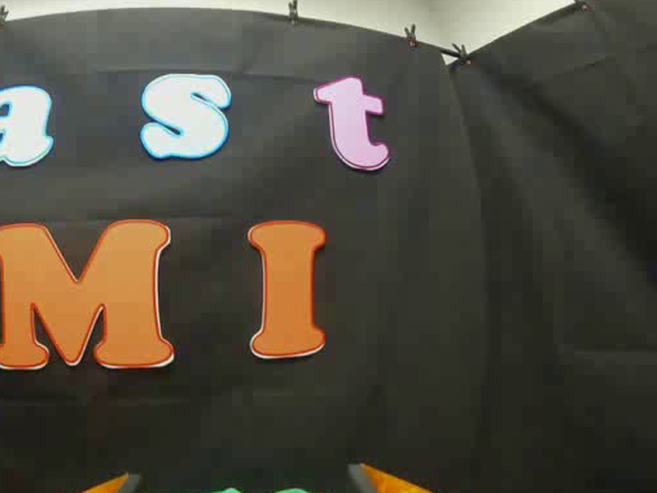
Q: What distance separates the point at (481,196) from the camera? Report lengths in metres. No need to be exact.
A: Approximately 1.11 m.
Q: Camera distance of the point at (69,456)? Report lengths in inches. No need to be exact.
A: Looks like 25 in.
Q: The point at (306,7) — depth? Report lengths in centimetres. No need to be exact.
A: Estimated at 127 cm.
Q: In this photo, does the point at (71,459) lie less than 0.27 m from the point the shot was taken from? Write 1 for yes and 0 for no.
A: 0
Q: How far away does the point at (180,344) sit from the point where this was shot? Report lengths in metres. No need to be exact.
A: 0.78 m, roughly.
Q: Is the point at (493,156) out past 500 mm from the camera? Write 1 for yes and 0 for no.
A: 1
